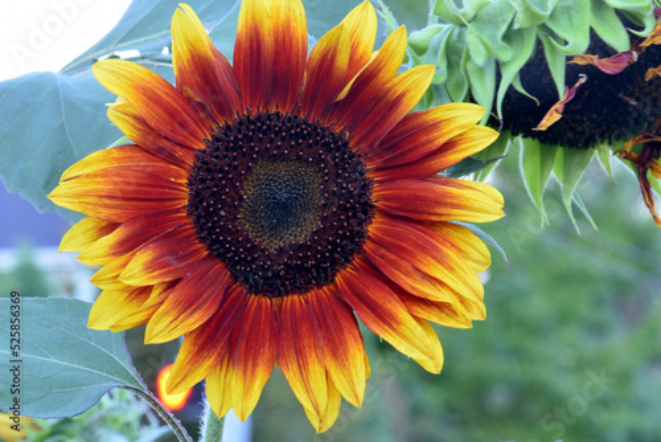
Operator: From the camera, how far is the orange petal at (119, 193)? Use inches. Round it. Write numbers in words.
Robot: thirteen inches
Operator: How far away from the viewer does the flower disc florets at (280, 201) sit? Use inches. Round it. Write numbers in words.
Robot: fourteen inches
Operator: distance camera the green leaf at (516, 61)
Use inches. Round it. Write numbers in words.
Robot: thirteen inches
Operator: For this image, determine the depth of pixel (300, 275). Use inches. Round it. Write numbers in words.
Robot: fourteen inches
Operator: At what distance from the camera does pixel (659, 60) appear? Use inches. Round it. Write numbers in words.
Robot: fifteen inches
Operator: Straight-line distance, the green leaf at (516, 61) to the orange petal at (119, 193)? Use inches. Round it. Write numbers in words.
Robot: five inches
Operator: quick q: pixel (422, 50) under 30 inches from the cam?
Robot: yes
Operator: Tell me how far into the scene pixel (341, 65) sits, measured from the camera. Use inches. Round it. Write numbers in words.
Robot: thirteen inches
